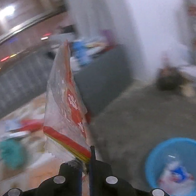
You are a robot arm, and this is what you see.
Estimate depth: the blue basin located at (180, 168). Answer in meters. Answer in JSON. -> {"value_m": 0.48}
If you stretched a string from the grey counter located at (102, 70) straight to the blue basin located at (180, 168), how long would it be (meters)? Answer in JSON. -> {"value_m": 0.87}
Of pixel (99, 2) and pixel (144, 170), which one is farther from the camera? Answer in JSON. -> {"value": "pixel (99, 2)"}
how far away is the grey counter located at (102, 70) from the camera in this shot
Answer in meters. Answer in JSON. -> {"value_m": 1.14}
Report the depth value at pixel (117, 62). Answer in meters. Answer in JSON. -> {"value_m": 1.22}
